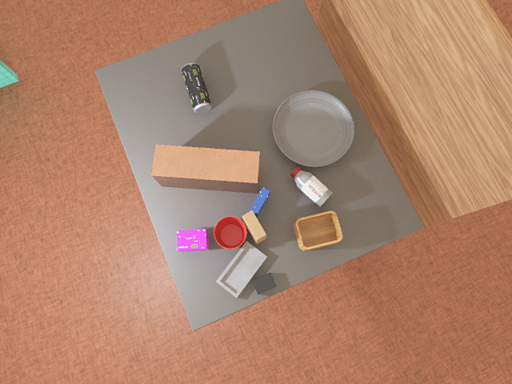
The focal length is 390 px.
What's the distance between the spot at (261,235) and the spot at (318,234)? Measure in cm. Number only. 17.5
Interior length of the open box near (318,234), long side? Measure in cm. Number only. 9.6
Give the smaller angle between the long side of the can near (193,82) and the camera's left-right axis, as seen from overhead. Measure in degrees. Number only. 72
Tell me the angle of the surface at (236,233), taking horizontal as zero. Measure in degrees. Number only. 1
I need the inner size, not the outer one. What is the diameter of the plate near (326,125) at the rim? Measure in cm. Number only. 21.7
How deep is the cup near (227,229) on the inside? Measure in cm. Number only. 5.6
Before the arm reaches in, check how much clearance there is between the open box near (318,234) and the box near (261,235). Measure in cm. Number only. 7.9
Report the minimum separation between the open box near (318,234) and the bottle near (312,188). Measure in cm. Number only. 2.0
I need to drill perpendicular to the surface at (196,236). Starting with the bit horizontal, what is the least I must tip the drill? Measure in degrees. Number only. 90
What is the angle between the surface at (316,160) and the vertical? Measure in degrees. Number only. 61
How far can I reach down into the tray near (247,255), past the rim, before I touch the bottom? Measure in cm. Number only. 0.8
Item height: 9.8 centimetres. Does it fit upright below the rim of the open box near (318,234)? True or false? False.
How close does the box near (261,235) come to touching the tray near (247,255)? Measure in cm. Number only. 1.0
